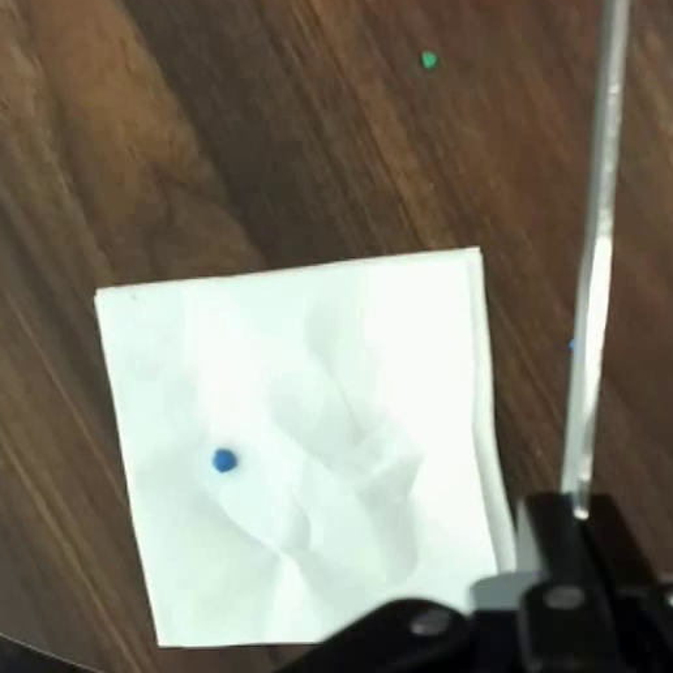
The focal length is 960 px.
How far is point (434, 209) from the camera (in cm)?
27.8
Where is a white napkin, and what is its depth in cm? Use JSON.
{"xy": [308, 371], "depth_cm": 29.3}
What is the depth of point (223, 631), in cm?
31.9
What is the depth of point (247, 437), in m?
0.30
